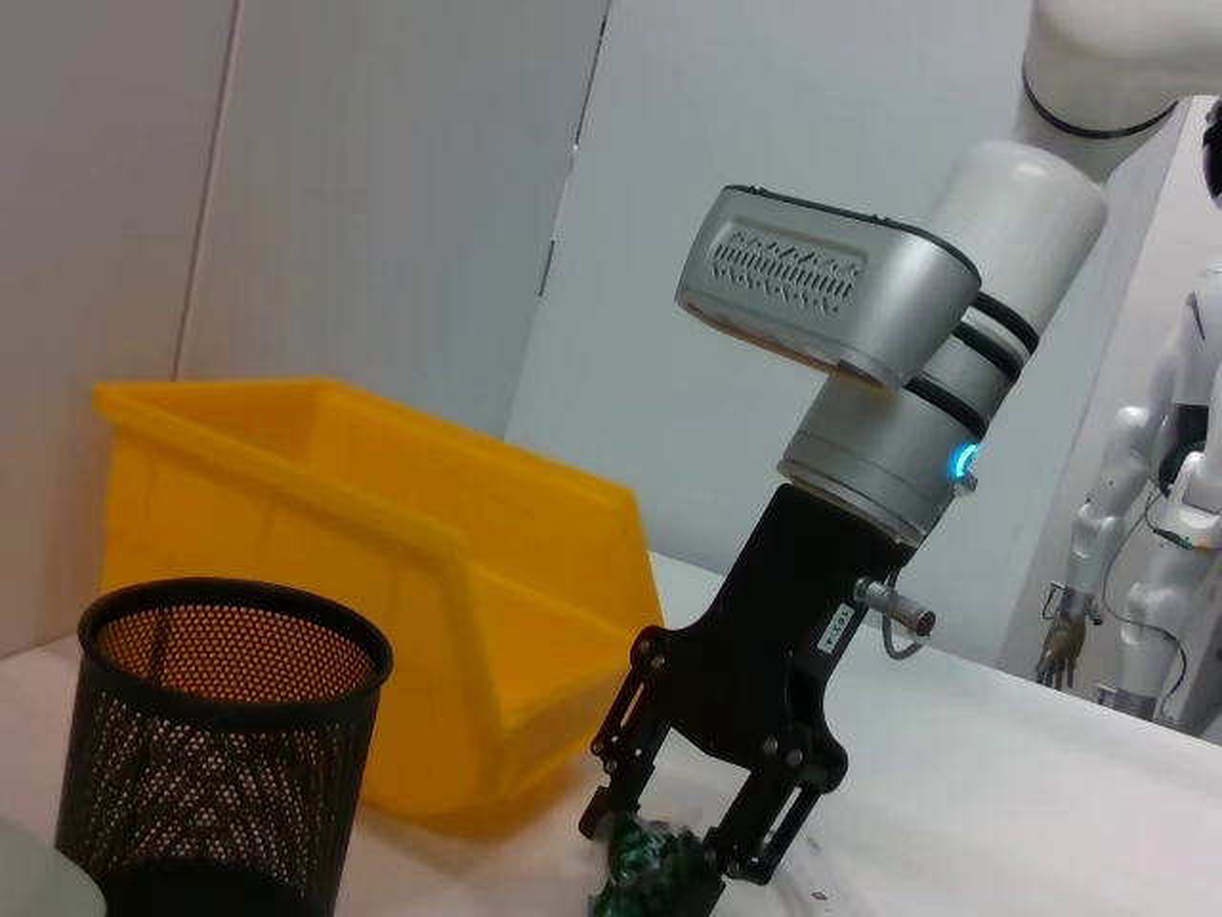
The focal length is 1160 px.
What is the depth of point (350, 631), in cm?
35.4
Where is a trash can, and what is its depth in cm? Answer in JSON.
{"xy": [270, 673], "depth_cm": 36.3}
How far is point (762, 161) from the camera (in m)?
0.837
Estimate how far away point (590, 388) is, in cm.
89.8
